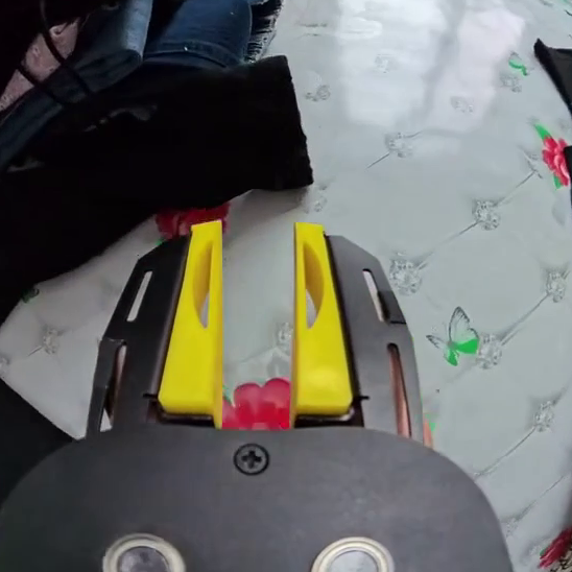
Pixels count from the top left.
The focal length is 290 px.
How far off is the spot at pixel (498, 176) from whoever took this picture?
0.252 m
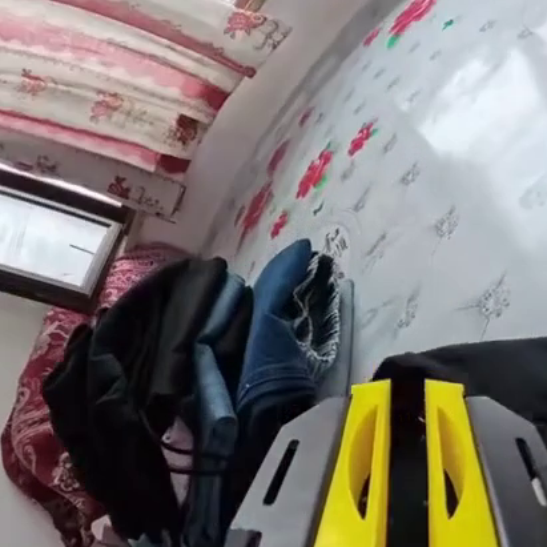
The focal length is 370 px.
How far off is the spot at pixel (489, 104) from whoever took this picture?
0.404 m
